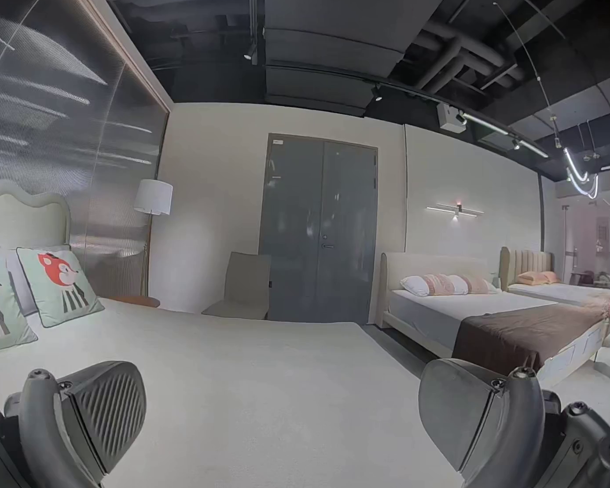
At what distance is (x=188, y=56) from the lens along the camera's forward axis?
9.051ft

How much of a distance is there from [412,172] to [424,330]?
213.5 cm

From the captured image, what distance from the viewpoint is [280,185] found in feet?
9.67

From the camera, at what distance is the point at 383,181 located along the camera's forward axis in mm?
3158

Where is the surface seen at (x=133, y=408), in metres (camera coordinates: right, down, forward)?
(-0.070, 0.070, 0.073)

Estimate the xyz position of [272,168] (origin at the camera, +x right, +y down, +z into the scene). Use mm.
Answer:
(-391, -921, 2932)

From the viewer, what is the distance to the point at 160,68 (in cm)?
269.2

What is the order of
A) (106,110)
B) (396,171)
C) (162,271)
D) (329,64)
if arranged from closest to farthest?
(106,110) → (329,64) → (162,271) → (396,171)

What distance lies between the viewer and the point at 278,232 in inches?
115.74

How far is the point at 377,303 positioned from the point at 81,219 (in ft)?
10.77

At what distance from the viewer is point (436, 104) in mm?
3344

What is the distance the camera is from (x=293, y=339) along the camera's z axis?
1.10 metres

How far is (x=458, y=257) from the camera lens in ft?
10.23

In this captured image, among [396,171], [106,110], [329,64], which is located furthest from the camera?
[396,171]

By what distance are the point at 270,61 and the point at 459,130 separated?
305.1cm

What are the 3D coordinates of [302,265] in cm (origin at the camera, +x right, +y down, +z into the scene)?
(-2.7, 25.8, 298.8)

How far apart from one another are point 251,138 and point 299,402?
2.96 metres

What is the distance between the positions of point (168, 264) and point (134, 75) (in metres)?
2.17

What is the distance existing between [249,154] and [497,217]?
4.05m

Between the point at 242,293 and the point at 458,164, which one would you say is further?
the point at 458,164

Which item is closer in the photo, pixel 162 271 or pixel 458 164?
pixel 162 271

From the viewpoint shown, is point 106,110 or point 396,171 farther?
point 396,171

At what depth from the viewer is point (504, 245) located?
3.46m
